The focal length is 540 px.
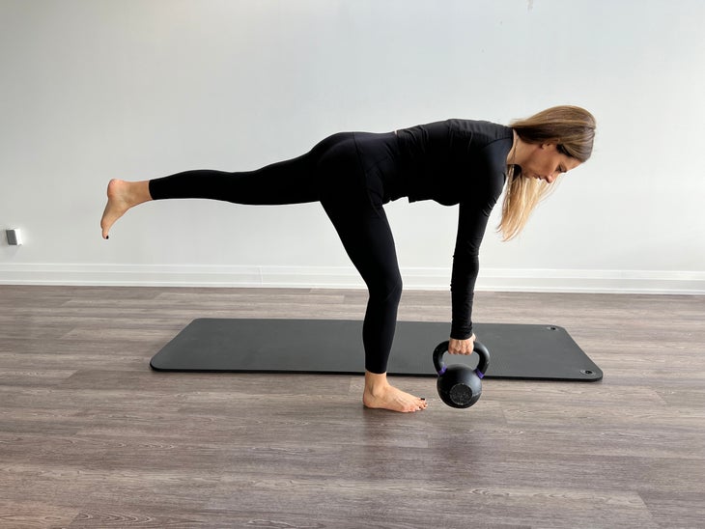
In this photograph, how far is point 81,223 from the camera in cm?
334

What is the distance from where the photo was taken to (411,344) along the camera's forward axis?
239 cm

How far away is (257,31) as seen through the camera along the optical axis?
9.88ft

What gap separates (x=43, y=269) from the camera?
3414 mm

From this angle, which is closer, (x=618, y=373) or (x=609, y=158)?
(x=618, y=373)

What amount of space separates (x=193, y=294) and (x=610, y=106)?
2.58 metres

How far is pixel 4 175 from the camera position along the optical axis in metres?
3.32

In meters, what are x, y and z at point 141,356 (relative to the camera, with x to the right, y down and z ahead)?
(-0.90, 0.39, 2.30)

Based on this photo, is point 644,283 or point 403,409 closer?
point 403,409

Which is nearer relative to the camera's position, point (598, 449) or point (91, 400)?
point (598, 449)

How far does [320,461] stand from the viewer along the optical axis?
156 centimetres

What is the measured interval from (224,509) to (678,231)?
2886 mm

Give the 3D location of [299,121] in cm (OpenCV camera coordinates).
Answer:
(-30, -83, 311)

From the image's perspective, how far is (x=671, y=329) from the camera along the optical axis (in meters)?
2.59

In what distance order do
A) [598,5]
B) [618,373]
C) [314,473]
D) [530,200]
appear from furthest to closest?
1. [598,5]
2. [618,373]
3. [530,200]
4. [314,473]

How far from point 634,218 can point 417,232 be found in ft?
4.04

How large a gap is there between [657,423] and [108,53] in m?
3.24

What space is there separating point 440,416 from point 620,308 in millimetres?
1577

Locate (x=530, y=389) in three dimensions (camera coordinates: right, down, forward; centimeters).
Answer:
(66, 46, 200)

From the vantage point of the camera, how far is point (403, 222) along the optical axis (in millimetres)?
3193

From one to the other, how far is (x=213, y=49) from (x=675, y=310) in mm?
2897

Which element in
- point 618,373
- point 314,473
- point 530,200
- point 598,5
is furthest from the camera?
point 598,5

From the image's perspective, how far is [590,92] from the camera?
9.61 ft
